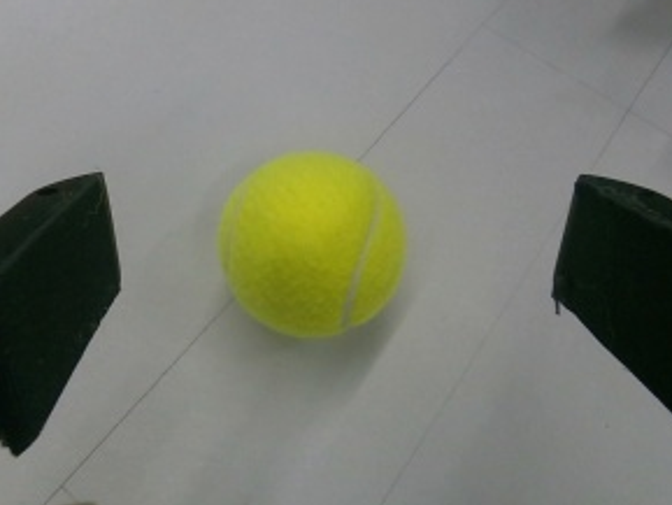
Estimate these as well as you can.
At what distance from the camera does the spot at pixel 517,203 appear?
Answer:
approximately 24.5 cm
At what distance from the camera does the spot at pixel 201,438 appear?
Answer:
approximately 18.1 cm
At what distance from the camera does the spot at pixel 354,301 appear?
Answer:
approximately 16.3 cm
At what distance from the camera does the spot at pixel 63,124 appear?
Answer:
approximately 22.7 cm
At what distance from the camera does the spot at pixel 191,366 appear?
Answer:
approximately 19.1 cm
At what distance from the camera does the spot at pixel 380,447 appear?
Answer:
approximately 18.9 cm
